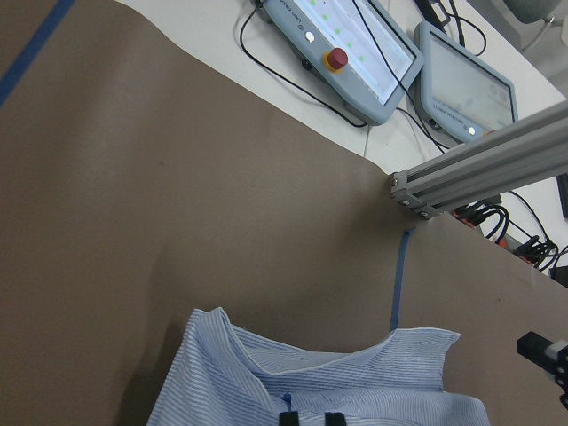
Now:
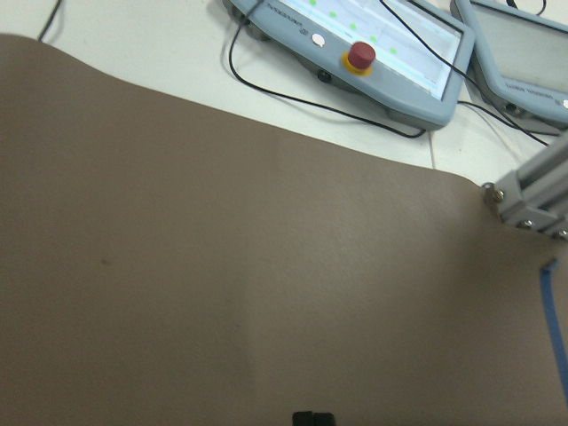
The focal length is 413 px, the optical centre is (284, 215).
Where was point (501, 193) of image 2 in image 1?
[396, 181]
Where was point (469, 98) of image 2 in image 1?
[405, 108]
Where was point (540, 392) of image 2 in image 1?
[381, 293]
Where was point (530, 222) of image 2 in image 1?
[406, 202]
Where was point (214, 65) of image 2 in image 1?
[227, 33]
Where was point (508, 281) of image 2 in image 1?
[383, 233]
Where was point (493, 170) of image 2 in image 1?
[405, 164]
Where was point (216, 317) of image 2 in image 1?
[220, 209]
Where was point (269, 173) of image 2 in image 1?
[262, 134]
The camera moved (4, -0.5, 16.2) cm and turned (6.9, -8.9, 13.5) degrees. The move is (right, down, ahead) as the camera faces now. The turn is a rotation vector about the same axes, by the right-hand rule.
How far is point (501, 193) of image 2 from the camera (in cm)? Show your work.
Same point in image 1: (396, 181)
Lens distortion: small
Corrected for the turn = (396, 181) rotated by (-6.9, 8.9, -13.5) degrees = (461, 196)
Shift in x = 461 - 501 = -40 px
Pixels from centre = 461 - 284 = 177 px
Depth = (focal length * move right - pixels from centre * move ahead) / shift = (413 * 4 - 177 * 16.2) / (-40) = (1652 - 2867.4) / (-40) = -1215.4 / (-40) = 30.4 cm
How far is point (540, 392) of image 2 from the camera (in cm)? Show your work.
Same point in image 1: (381, 293)
Lens distortion: small
Corrected for the turn = (381, 293) rotated by (-6.9, 8.9, -13.5) degrees = (479, 316)
Shift in y = 316 - 392 = -76 px
Pixels from centre = 316 - 215 = 101 px
Depth = (focal length * move down - pixels from centre * move ahead) / shift = (413 * (-0.5) - 101 * 16.2) / (-76) = (-206.5 - 1636.2) / (-76) = -1842.7 / (-76) = 24.2 cm
